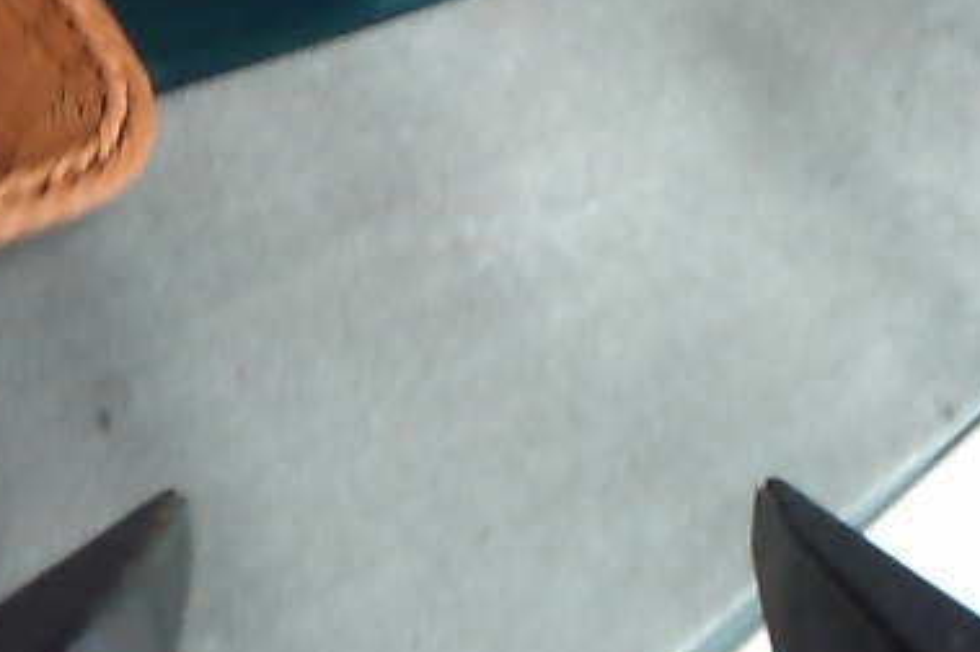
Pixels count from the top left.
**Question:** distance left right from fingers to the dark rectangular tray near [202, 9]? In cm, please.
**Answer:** Left: 10.2 centimetres

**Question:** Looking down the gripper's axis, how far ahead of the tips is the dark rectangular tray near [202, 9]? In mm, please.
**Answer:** 331 millimetres

